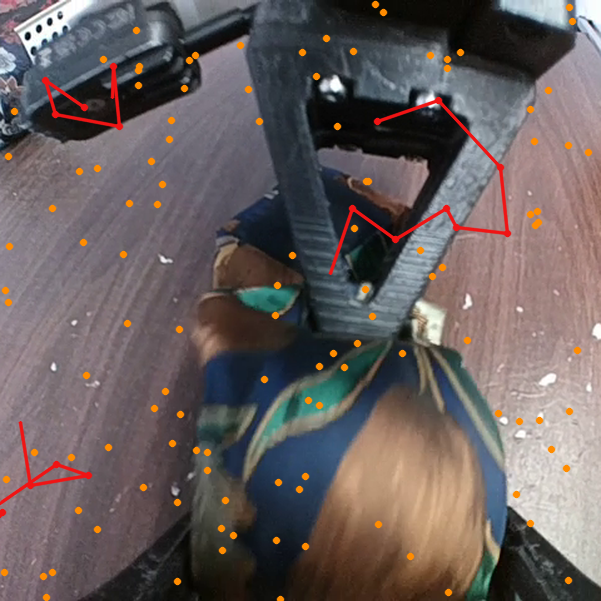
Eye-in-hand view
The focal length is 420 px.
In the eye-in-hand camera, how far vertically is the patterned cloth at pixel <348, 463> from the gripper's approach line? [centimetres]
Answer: up 3.7 cm
